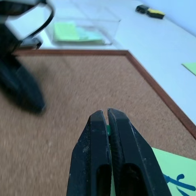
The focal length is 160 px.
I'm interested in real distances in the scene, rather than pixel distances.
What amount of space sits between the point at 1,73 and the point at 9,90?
1.8 centimetres

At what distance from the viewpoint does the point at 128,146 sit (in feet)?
0.217

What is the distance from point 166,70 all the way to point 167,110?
147mm

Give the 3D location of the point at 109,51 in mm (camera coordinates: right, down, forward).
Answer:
(23, -91, 318)

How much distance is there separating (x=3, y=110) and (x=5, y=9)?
104mm

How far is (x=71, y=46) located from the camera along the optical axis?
0.306m

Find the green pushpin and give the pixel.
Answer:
(108, 129)

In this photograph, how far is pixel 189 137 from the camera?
0.698ft

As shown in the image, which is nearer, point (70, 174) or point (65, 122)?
point (70, 174)

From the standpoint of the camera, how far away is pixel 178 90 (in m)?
0.312

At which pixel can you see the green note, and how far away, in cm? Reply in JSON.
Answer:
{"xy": [174, 178], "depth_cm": 15.4}

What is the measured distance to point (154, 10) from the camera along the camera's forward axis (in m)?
0.656

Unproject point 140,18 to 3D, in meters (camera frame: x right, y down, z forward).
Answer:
(0.156, -0.292, 0.600)

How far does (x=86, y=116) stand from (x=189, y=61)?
363 mm

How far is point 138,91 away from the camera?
0.838ft

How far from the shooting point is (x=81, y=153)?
66 millimetres

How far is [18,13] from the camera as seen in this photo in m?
0.169

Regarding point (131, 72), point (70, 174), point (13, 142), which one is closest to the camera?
point (70, 174)
